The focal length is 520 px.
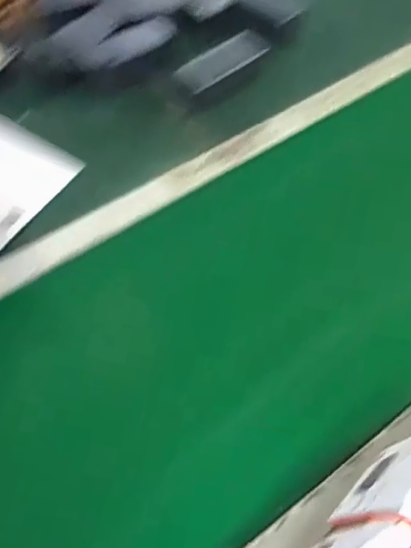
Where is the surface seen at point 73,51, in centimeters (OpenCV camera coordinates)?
(-20.0, -33.2, 80.2)

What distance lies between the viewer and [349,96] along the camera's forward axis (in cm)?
81.9

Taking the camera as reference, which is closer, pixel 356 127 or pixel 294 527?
pixel 294 527

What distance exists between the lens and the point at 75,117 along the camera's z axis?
80.6 centimetres

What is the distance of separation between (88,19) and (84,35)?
0.090 ft

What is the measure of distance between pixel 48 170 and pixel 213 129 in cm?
27.4

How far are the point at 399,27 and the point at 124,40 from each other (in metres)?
0.631

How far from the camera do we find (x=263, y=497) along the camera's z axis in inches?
22.00

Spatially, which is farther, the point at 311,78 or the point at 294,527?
the point at 311,78

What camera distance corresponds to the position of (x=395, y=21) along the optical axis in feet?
3.671

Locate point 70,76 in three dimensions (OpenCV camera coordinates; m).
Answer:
(-0.203, -0.295, 0.800)

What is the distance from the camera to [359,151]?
31.22 inches

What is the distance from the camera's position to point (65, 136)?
0.799 m

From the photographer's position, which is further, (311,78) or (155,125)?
(311,78)

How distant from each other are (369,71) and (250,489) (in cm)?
67.3

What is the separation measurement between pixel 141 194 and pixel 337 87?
35.8 centimetres

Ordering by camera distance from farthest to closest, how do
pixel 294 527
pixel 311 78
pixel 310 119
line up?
pixel 311 78, pixel 310 119, pixel 294 527

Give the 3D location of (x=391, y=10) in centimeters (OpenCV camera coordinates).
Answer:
(38.4, -54.1, 111.0)

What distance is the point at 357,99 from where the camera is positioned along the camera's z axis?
2.674 ft

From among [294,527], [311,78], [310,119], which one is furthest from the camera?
[311,78]

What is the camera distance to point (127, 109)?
0.819 meters

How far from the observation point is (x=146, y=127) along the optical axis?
81.9 cm

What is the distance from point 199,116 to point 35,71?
25.3 cm
